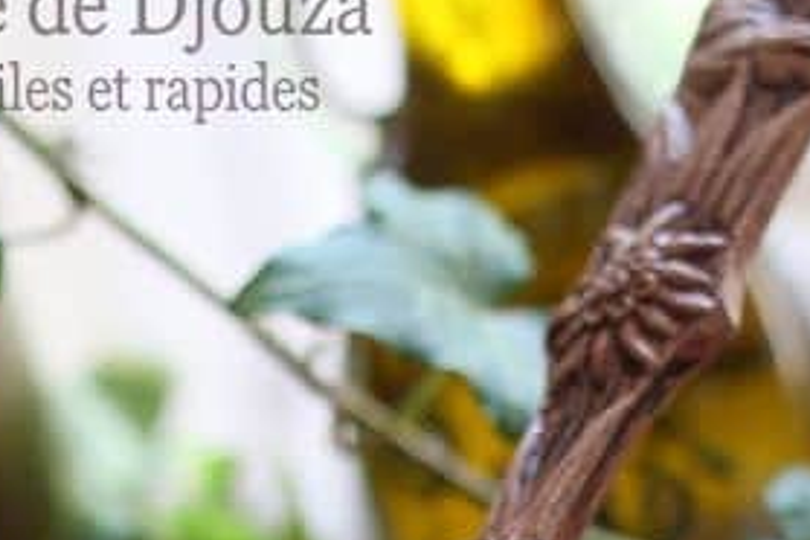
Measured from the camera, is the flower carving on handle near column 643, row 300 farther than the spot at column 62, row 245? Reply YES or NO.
NO
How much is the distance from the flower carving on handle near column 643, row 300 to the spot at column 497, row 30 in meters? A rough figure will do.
0.19m
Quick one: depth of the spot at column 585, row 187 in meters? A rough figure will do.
0.91m
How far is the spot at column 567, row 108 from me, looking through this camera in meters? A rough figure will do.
0.91m
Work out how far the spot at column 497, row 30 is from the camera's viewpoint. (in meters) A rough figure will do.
0.90m
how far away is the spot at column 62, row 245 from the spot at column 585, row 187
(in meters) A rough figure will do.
0.20m
